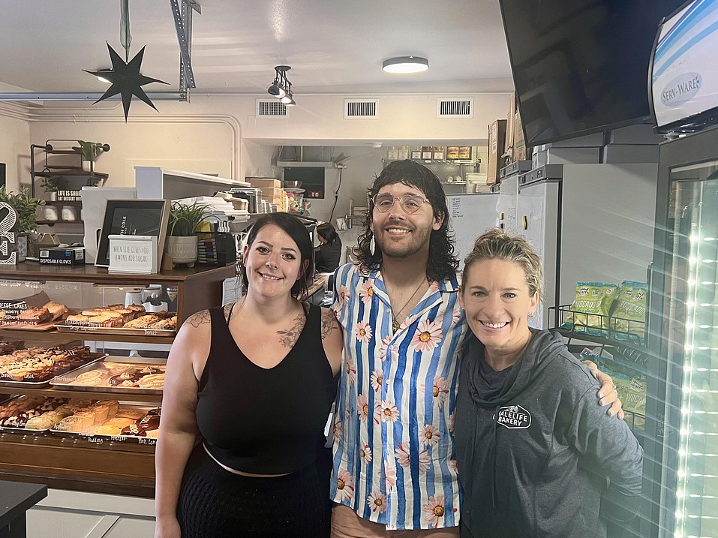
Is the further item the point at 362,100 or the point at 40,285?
the point at 362,100

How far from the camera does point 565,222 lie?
228cm

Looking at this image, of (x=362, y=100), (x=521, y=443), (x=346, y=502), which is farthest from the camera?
(x=362, y=100)

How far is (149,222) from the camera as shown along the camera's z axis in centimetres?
285

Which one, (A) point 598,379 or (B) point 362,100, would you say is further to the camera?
(B) point 362,100

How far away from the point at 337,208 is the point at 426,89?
285 centimetres

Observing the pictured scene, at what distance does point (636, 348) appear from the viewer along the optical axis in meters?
1.69

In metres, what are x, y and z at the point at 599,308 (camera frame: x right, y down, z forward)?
(0.78, 0.13, 1.90)

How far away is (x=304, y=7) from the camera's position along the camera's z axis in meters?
3.84

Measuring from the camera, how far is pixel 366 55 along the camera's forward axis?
4909mm

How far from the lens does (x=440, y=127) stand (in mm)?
6179

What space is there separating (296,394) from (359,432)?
9.4 inches

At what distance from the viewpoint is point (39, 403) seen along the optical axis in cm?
305

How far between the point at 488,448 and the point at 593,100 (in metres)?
1.37

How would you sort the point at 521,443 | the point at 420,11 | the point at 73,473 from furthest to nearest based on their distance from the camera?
the point at 420,11, the point at 73,473, the point at 521,443

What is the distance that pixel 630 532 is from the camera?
4.26 ft

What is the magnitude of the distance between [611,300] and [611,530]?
78cm

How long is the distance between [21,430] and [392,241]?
2421mm

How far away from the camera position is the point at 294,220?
5.83 feet

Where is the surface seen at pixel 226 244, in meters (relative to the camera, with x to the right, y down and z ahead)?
(-0.72, -0.13, 3.14)

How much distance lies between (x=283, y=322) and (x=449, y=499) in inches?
26.9

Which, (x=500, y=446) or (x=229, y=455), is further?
(x=229, y=455)

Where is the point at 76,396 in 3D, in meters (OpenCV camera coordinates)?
(-1.38, 0.62, 2.81)
